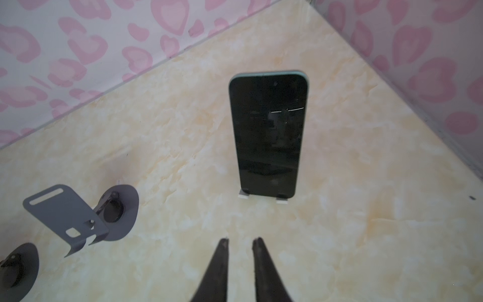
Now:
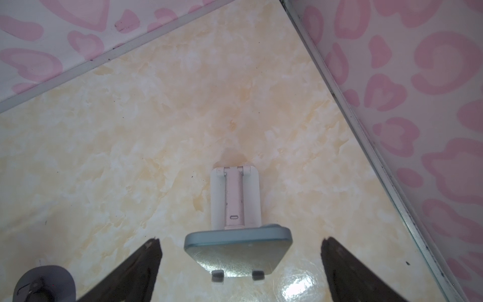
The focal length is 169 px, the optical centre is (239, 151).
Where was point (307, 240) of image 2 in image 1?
[342, 170]
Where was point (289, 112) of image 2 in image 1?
[317, 69]
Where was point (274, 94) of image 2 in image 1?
[303, 58]
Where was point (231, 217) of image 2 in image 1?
hidden
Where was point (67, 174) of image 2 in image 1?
[146, 122]
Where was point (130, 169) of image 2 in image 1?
[188, 117]
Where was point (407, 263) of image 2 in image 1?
[472, 197]
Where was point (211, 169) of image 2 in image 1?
hidden
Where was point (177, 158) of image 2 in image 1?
[223, 108]
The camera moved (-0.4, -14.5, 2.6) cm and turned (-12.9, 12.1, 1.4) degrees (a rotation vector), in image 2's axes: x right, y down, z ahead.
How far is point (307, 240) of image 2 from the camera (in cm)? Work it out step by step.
Same point in image 1: (342, 170)
Lens distortion: small, but non-square pixels can throw off triangulation
Depth by eye ≈ 22.8 cm
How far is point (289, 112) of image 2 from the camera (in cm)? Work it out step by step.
Same point in image 1: (317, 69)
Lens distortion: small, but non-square pixels can throw off triangulation
Depth by eye ≈ 24.9 cm
